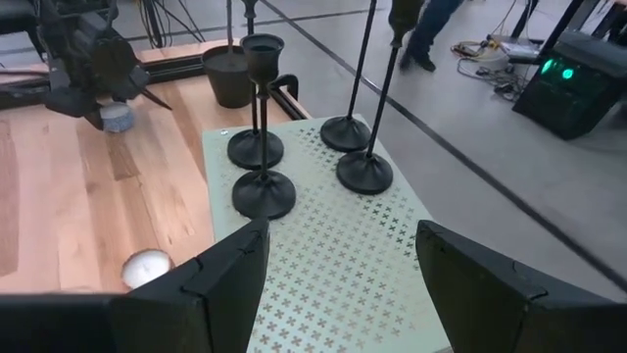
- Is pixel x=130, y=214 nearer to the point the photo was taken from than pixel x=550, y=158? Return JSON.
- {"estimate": true}
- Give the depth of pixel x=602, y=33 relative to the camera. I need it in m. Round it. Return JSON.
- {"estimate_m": 2.5}
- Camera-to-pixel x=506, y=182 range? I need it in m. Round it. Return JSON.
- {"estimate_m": 2.0}
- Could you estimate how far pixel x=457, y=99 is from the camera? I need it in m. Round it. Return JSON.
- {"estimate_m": 2.7}
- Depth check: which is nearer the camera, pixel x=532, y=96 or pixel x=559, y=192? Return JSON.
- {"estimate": "pixel x=559, y=192"}
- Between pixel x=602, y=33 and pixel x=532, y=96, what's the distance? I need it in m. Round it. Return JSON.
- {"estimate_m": 0.7}
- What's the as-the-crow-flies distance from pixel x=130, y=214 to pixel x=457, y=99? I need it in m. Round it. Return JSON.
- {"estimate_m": 2.7}
